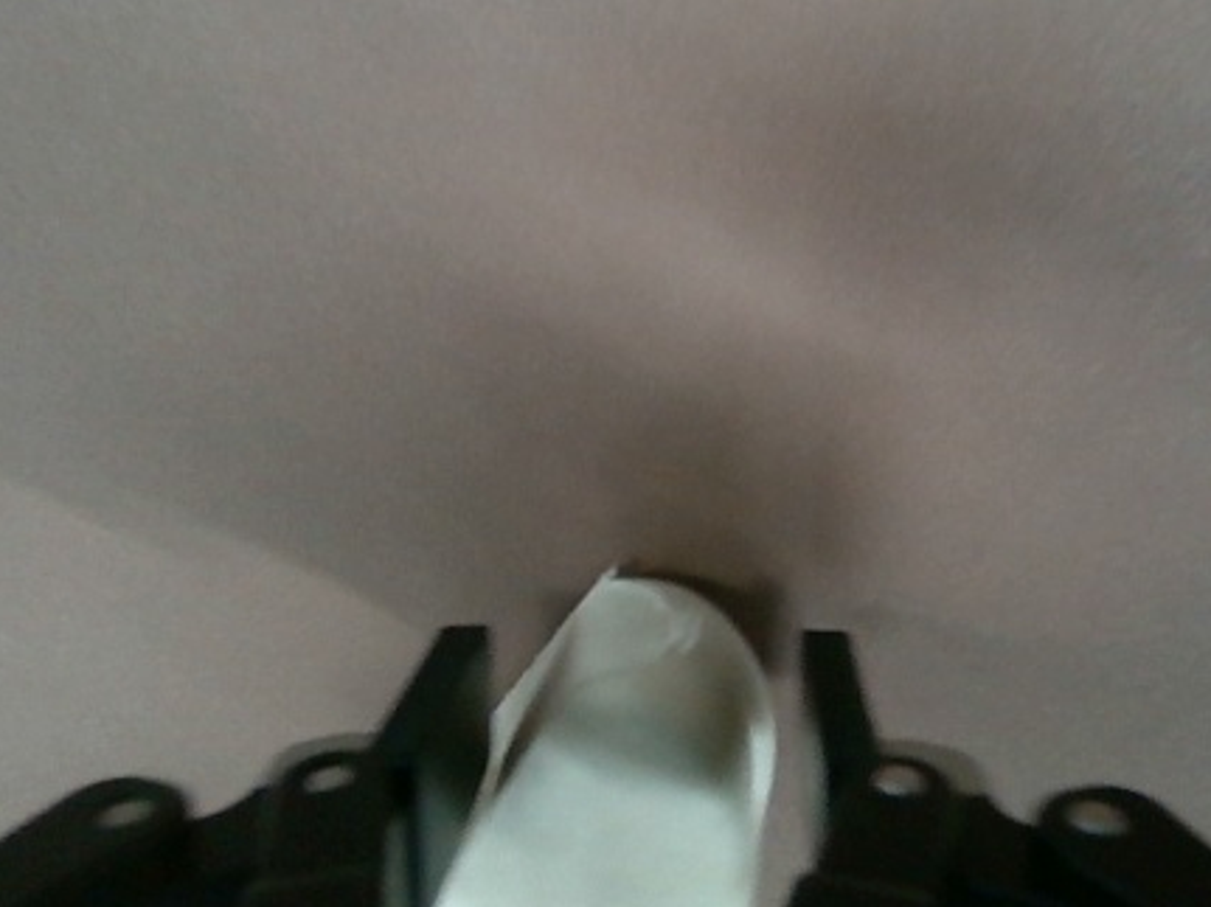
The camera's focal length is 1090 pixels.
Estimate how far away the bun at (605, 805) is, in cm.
14.2
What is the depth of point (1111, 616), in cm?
15.5
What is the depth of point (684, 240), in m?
0.145
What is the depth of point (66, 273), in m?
0.159
